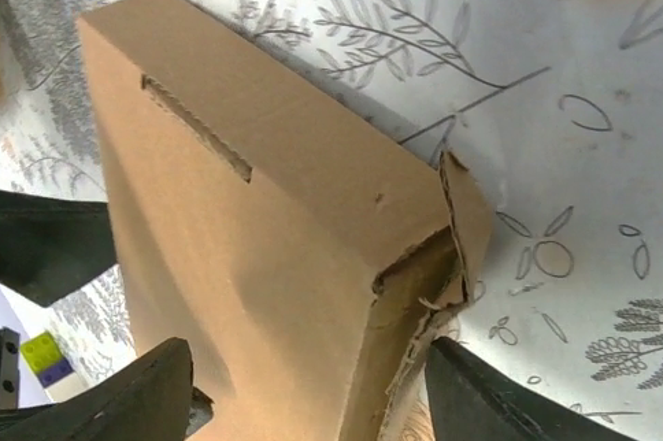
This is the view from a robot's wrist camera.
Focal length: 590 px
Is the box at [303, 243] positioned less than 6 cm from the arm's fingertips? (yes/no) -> Yes
